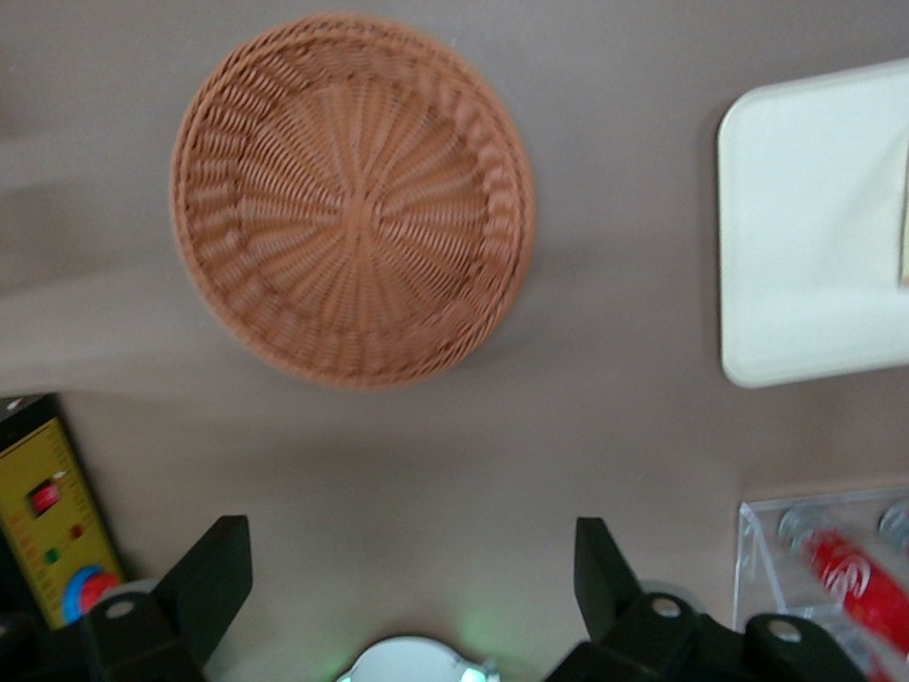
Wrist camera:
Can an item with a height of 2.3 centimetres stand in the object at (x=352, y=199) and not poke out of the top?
Yes
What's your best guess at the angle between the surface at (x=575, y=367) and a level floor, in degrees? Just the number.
0
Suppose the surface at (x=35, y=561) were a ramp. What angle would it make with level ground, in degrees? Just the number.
90
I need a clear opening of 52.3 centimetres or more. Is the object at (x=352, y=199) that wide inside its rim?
No
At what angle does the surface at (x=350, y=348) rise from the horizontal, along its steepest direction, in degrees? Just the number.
45
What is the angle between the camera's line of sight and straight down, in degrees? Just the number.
20
